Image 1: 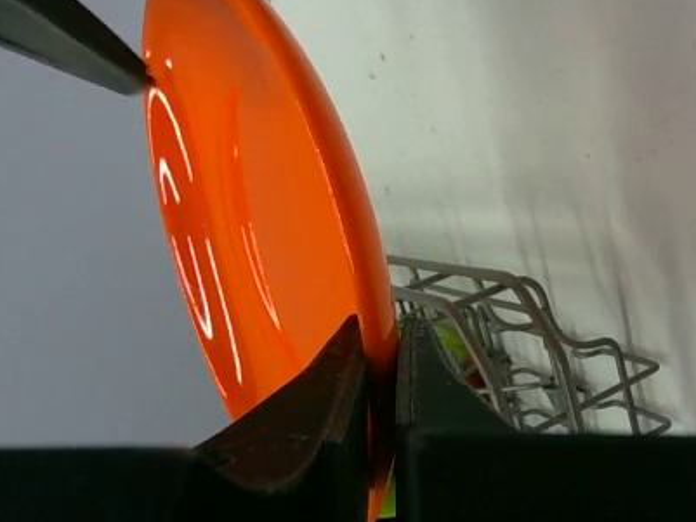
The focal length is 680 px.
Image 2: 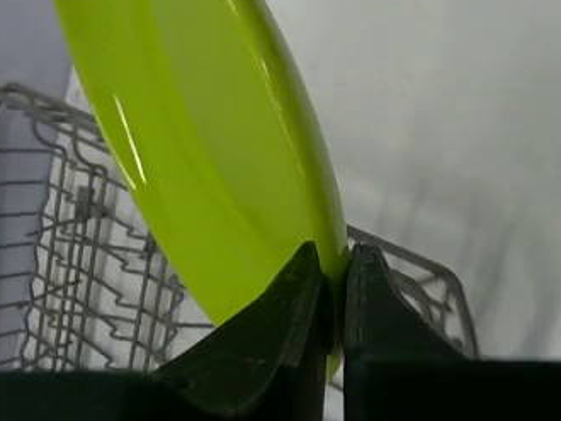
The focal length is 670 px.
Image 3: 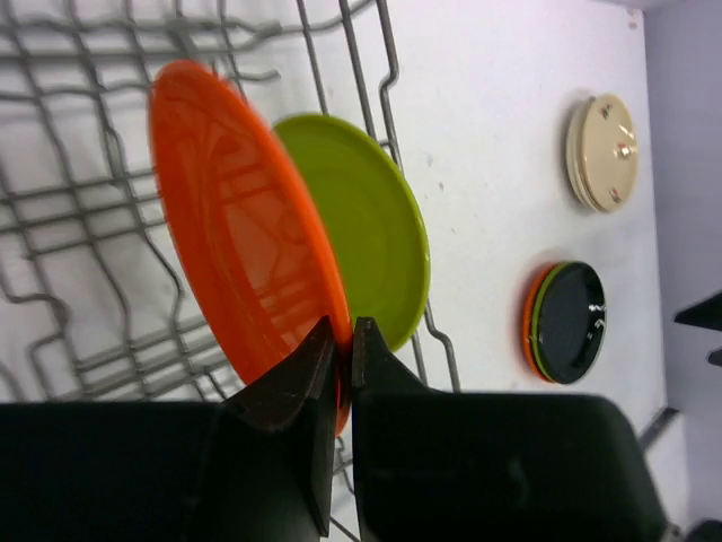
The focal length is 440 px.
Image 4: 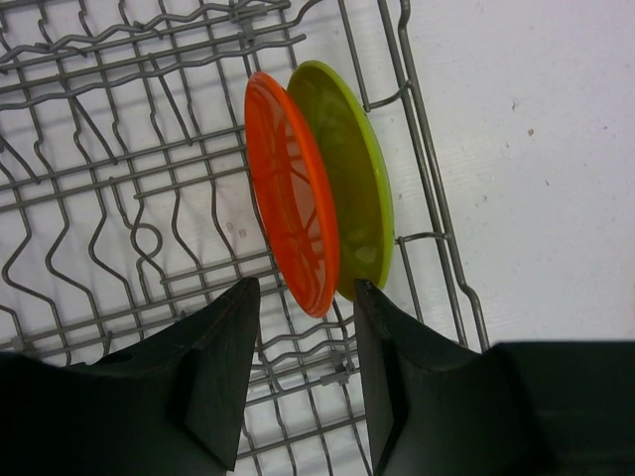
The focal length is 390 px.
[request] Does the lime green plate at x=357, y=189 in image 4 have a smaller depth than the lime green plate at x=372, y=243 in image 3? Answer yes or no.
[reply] yes
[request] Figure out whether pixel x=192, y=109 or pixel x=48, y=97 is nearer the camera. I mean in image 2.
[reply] pixel x=192, y=109
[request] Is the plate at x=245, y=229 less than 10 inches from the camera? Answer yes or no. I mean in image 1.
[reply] yes
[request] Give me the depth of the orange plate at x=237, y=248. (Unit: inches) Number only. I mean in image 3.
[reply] 6.6
